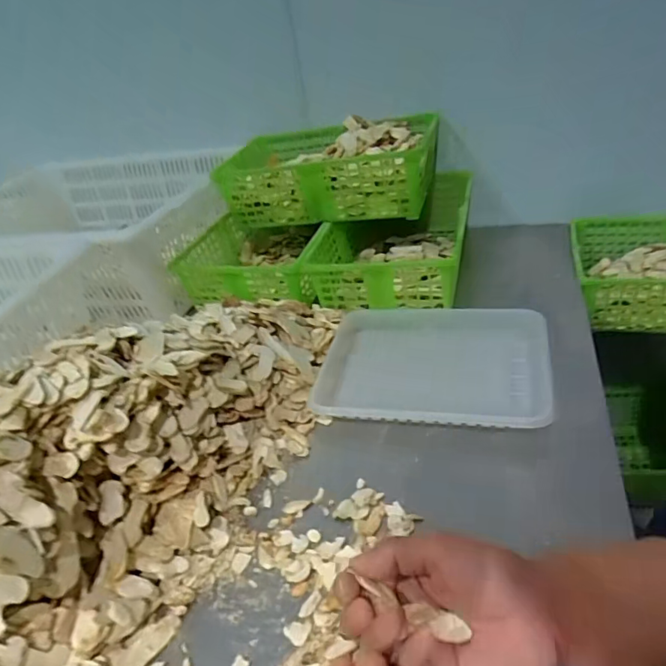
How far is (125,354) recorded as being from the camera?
0.53 meters

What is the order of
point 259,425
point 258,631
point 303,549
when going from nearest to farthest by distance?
point 258,631 < point 303,549 < point 259,425

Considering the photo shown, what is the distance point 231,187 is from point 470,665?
741mm

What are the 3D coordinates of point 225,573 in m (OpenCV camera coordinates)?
(-0.096, 0.215, 0.453)

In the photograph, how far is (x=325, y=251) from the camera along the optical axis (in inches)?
33.26

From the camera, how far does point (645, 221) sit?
0.88m

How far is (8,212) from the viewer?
1233 millimetres

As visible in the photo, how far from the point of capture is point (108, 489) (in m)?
0.47

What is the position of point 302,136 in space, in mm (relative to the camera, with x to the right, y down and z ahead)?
(-59, -380, 974)

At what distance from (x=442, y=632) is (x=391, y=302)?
47.5 centimetres

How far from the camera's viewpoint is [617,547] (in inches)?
12.74

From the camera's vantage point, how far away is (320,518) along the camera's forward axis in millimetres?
482

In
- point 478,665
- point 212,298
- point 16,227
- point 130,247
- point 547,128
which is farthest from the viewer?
point 16,227

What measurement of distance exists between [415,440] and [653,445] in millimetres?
759

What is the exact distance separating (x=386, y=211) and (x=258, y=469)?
445 millimetres

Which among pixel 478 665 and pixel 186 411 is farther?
pixel 186 411

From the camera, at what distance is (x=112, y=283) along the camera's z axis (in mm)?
791

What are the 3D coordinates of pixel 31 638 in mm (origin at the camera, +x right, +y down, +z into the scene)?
(-232, 235, 388)

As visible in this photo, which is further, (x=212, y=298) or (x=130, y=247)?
(x=212, y=298)

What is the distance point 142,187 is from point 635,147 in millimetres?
1031

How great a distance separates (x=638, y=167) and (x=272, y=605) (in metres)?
1.11

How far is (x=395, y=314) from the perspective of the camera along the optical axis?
706mm

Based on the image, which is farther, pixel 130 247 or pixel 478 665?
pixel 130 247
